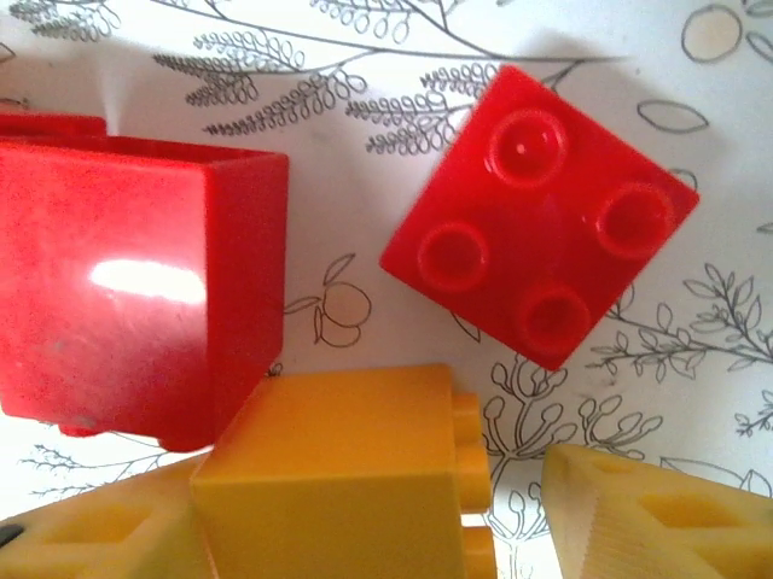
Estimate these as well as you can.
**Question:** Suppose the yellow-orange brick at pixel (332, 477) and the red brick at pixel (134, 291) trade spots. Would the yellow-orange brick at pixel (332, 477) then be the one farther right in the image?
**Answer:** no

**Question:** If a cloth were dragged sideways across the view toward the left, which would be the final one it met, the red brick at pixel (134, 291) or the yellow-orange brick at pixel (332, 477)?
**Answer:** the red brick

